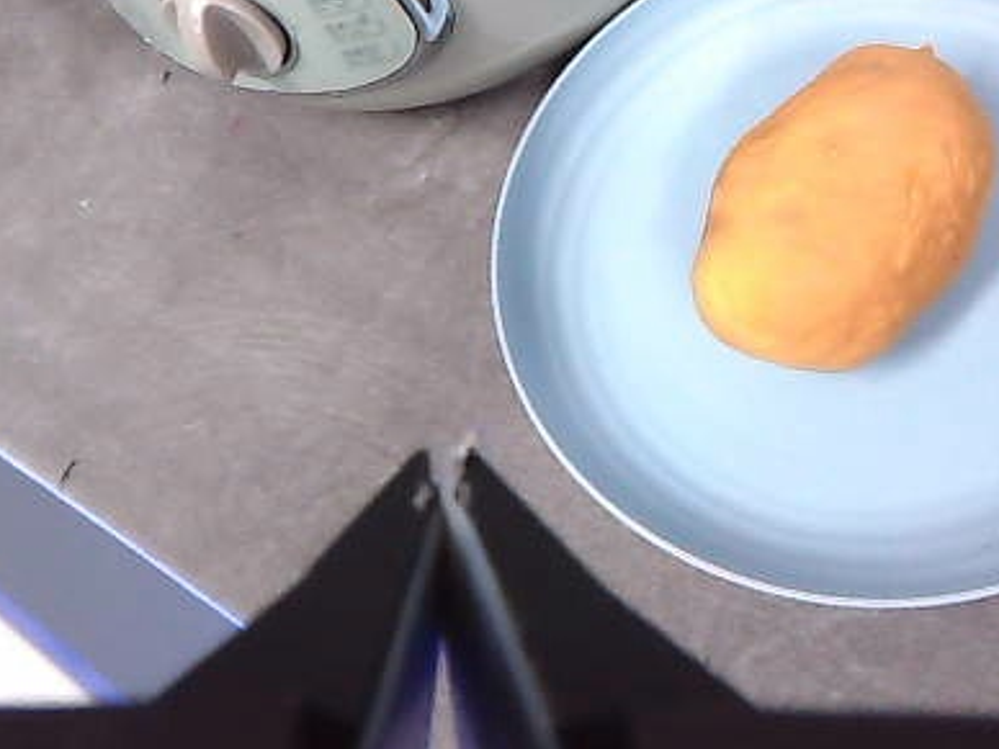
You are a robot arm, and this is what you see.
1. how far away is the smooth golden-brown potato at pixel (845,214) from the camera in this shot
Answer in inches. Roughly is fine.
11 inches.
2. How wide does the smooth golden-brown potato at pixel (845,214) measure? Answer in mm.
61 millimeters.
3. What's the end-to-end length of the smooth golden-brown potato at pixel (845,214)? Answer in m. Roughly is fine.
0.09 meters.
